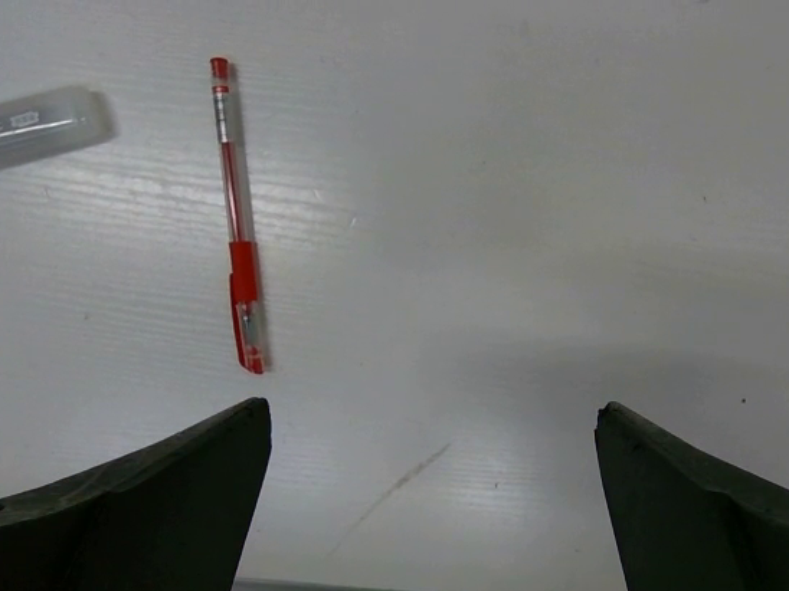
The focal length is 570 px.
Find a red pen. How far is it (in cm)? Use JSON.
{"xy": [244, 279], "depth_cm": 27.5}
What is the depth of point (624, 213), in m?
0.280
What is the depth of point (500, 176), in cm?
27.6
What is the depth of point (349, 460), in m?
0.298
